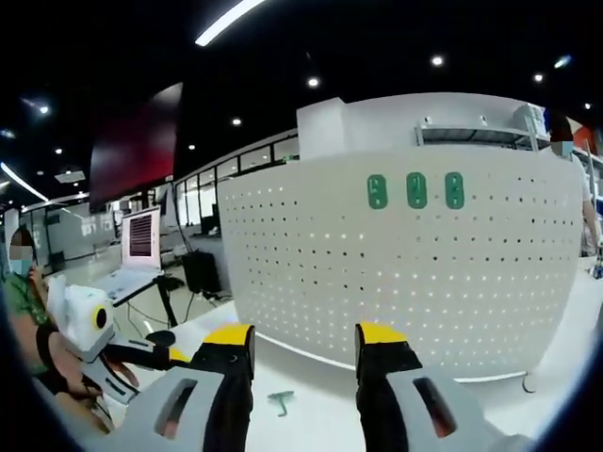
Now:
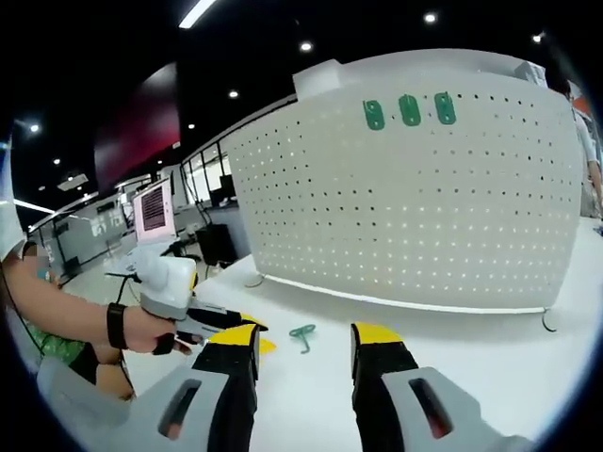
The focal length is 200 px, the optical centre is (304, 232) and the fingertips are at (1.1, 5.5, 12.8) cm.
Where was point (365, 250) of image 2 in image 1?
[350, 312]
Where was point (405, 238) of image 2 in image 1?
[394, 305]
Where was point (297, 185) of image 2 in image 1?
[287, 238]
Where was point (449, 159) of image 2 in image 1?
[451, 244]
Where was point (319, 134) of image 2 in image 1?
[316, 200]
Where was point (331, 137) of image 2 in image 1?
[328, 206]
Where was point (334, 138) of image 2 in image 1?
[333, 206]
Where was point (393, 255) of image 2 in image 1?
[379, 320]
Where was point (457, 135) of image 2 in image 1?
[463, 220]
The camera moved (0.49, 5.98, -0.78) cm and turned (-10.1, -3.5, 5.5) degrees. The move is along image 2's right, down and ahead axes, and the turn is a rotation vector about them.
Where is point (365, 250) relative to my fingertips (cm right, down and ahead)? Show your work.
Match in image 1: (350, 312)
Lens distortion: too large to triangulate
Depth ≈ 32.0 cm
Right of the camera ≈ 10.0 cm
Down from the camera ≈ 3.0 cm
From the fingertips = (right, down, depth) − fingertips = (10.0, 3.0, 32.0) − (1.1, 5.5, 12.8) = (8.9, -2.5, 19.2) cm
Between the fingers? no
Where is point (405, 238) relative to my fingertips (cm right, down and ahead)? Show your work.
Match in image 1: (394, 305)
Lens distortion: too large to triangulate
Depth ≈ 27.2 cm
Right of the camera ≈ 15.1 cm
Down from the camera ≈ 0.9 cm
From the fingertips = (right, down, depth) − fingertips = (15.1, 0.9, 27.2) − (1.1, 5.5, 12.8) = (14.0, -4.6, 14.4) cm
Between the fingers? no
